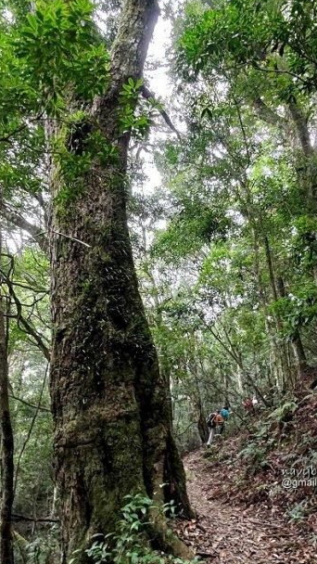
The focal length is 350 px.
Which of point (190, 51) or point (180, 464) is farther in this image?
point (190, 51)

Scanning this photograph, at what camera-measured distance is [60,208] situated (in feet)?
15.4

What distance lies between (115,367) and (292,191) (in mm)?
6824

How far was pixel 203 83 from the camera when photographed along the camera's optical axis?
330 inches

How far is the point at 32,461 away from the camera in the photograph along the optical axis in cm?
1308

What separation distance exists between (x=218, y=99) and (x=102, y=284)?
6.37 meters

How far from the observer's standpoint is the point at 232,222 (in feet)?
32.7

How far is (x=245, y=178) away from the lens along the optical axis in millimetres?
8644

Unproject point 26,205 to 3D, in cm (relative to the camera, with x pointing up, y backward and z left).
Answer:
(158, -772, 279)

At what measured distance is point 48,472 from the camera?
44.6 ft

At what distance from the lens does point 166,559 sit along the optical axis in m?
2.88

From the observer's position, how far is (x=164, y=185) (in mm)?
14074

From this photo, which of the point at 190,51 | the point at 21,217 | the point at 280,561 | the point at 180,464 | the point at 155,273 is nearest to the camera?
the point at 280,561

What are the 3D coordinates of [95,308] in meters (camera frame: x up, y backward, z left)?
(-0.32, -4.05, 0.72)

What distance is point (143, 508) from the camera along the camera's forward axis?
272 centimetres

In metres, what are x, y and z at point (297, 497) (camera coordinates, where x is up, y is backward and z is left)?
(-2.79, -4.18, -1.81)

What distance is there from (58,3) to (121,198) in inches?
108

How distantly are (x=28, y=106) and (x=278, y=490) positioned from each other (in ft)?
17.3

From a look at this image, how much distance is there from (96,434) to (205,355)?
428 inches

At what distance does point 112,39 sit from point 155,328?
23.5ft

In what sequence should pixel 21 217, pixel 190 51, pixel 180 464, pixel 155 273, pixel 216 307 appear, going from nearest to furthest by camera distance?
1. pixel 180 464
2. pixel 190 51
3. pixel 21 217
4. pixel 216 307
5. pixel 155 273

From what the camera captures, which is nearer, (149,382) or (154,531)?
(154,531)

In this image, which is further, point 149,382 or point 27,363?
point 27,363
